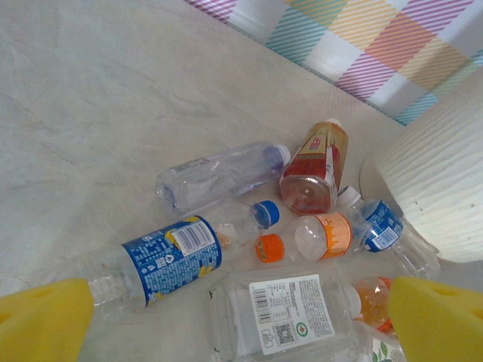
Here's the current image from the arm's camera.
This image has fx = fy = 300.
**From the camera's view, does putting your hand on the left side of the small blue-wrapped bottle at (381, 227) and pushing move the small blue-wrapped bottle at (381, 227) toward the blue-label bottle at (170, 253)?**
no

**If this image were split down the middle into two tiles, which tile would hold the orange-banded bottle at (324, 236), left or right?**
right

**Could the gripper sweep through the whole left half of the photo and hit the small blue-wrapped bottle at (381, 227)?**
no

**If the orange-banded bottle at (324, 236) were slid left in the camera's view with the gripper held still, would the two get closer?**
yes

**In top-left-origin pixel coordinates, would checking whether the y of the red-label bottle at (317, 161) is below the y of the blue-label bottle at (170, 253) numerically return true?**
yes

